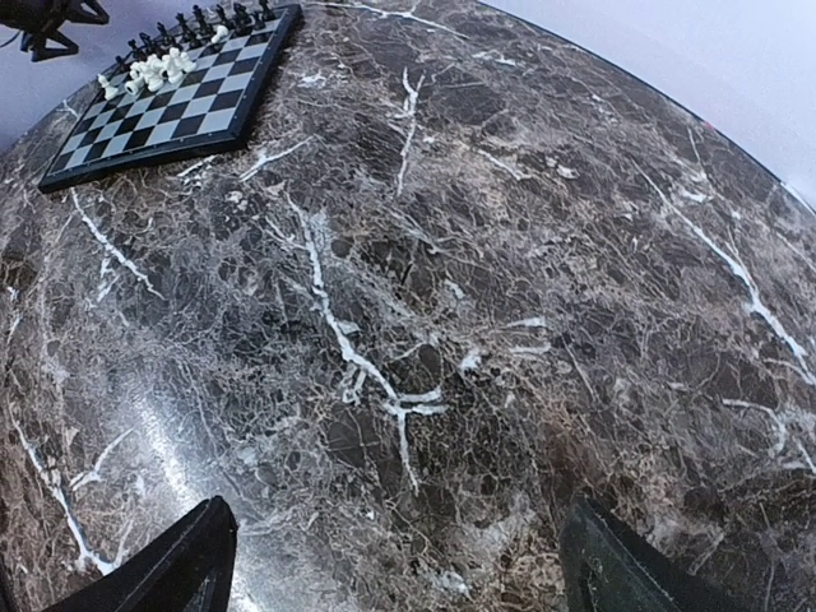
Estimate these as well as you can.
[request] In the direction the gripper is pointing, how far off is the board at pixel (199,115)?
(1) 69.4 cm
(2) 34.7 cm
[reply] (2) 34.7 cm
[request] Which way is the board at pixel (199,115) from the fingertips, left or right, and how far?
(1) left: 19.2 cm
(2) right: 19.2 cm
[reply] (1) left: 19.2 cm
